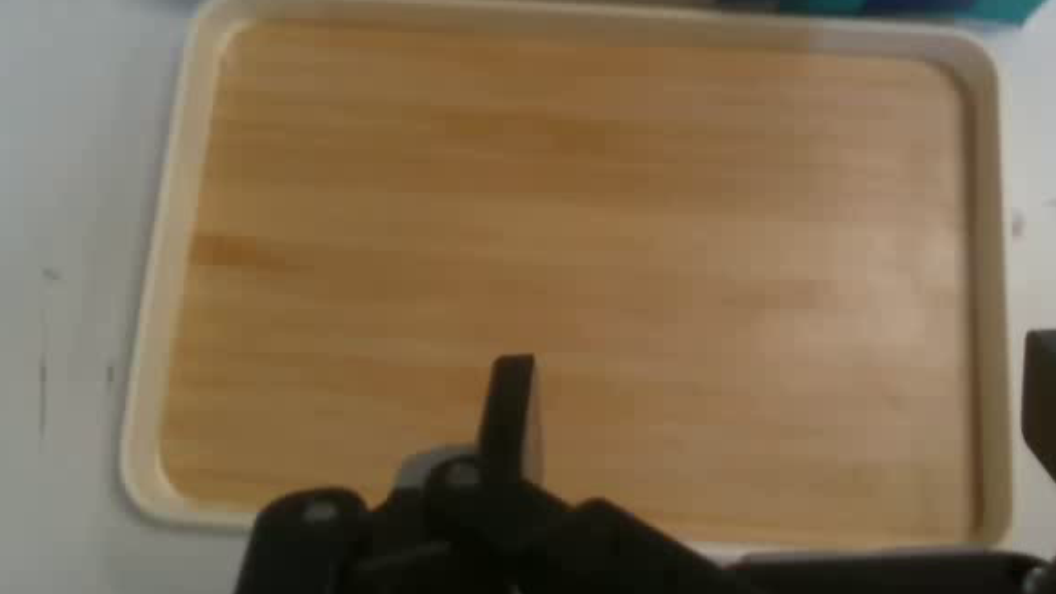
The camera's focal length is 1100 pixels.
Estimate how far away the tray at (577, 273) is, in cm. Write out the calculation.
Actual size ≈ 30.5 cm
Opposite edges: (151, 252), (1003, 294)
Size in pixels = √((1003 - 151)² + (294 - 252)²) = 853 px
Distance from the camera = focal length · actual size / size in pixels = 1100 · 30.5 / 853 = 39.3 cm
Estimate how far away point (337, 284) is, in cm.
39.9
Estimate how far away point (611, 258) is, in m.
0.403
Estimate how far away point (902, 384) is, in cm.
39.4
